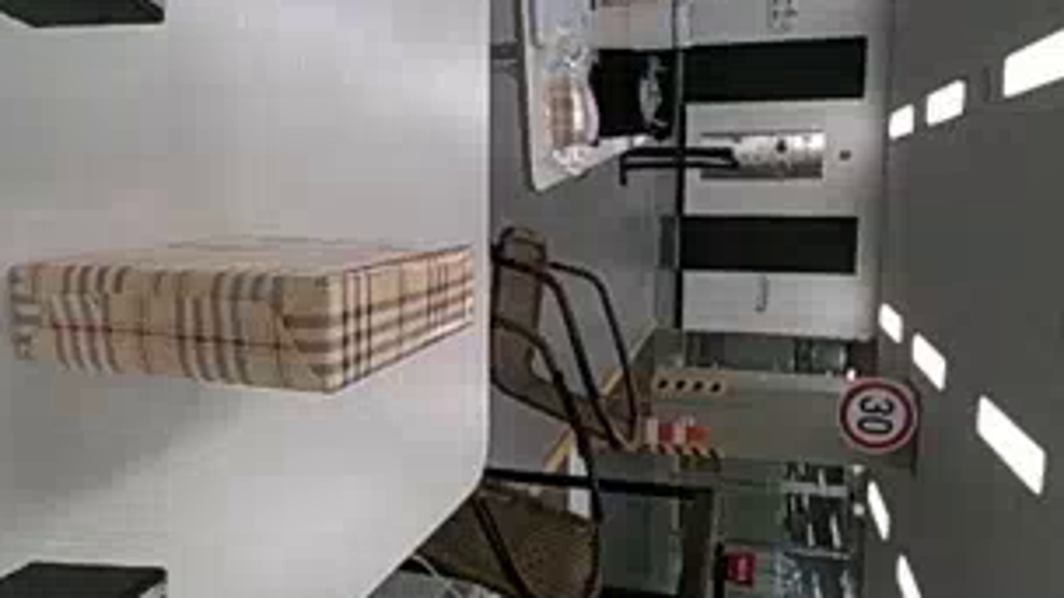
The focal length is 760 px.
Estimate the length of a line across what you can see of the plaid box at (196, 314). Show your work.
Actual size ~ 14.0 cm
Edge pixels: (15, 314), (470, 314)
Apparent size = 470 - 15 = 455 px
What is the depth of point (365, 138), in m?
0.42
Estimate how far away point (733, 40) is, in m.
9.92
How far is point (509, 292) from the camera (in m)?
1.92
